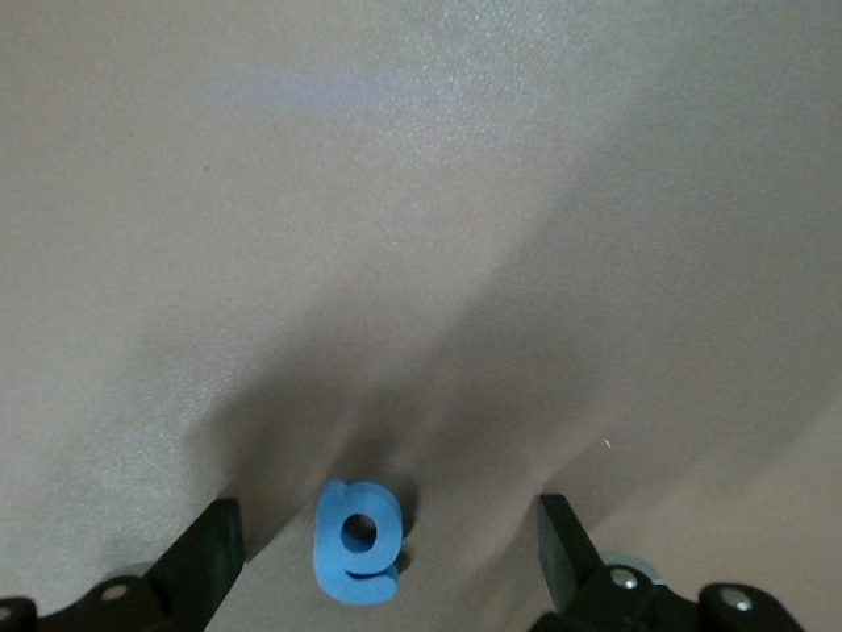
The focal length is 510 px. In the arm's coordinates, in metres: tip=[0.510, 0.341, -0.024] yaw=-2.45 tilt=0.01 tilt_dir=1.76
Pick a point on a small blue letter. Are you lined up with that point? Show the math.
Small blue letter: at (355, 566)
Spot straight below the gripper: (390, 503)
Gap right in the image ≈ -0.008 m
Gap up in the image ≈ -0.006 m
Image right, in the arm's axes = (cos(yaw), sin(yaw)) = (cos(-2.45), sin(-2.45)) = (-0.770, -0.638)
Image up, in the arm's axes = (-sin(yaw), cos(yaw)) = (0.638, -0.770)
Move = gap right × image right + gap up × image up = -0.008 × (-0.770, -0.638) + (-0.006) × (0.638, -0.770) = (0.002, 0.010) m
New position = tip + move = (0.510, 0.341) + (0.002, 0.010) = (0.512, 0.351) m
Distance to move = √(0.002² + 0.010²) = 0.010 m
Lined up (within 0.02 m)? 0.010 < 0.02, so yes
